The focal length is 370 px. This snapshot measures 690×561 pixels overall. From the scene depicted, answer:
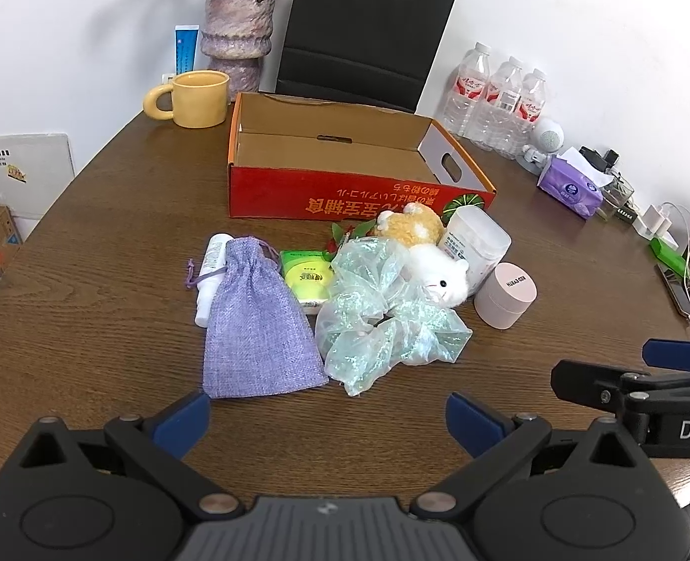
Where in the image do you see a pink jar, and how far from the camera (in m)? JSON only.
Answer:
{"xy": [506, 295], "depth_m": 0.355}

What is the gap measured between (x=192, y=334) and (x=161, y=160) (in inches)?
11.82

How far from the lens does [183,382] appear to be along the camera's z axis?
26.6cm

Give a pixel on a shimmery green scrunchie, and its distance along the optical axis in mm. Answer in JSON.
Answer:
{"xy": [382, 313], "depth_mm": 311}

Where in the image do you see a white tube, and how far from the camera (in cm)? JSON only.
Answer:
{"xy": [207, 295], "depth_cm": 29.9}

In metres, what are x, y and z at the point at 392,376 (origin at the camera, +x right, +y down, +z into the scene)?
(0.042, 0.084, 0.318)

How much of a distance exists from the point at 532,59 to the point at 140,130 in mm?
781

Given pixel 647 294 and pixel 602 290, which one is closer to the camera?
pixel 602 290

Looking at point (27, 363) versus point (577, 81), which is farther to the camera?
point (577, 81)

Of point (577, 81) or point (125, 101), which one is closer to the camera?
point (577, 81)

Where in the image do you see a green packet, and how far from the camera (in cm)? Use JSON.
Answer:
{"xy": [307, 280], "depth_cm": 34.0}

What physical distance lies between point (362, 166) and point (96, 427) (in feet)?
1.598

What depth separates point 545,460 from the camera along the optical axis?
0.083m

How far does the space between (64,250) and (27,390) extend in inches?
6.58

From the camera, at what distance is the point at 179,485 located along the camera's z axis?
60mm

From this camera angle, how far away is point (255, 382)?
10.66 inches

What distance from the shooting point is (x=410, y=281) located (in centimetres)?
33.8

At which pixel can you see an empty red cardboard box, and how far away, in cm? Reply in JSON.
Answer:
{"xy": [357, 203], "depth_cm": 42.4}

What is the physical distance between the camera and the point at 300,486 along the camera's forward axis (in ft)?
0.772

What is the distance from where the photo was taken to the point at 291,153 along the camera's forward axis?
1.741ft

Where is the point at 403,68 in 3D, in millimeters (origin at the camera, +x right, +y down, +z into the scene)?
(103, -367, 564)

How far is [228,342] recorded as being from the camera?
0.279 metres

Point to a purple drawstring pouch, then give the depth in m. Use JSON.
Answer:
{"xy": [257, 323], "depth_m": 0.298}
